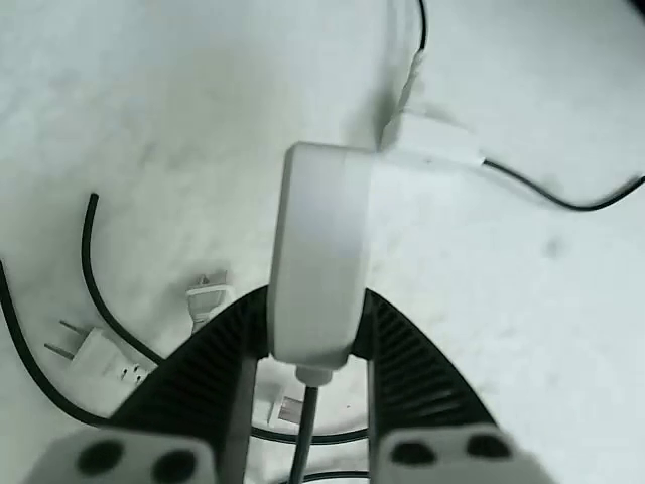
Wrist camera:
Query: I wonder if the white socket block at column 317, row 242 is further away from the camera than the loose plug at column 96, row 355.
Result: no
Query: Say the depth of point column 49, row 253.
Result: 23.3cm
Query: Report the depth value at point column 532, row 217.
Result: 27.3cm
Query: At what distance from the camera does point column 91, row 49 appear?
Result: 25.3cm
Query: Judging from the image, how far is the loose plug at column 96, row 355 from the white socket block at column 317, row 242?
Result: 16.9cm
